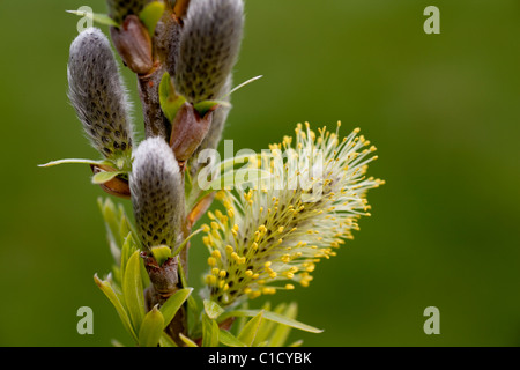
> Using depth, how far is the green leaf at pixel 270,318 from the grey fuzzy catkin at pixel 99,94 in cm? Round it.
5
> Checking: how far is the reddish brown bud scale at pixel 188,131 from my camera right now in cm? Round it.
14
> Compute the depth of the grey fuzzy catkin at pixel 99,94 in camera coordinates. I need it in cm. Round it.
14
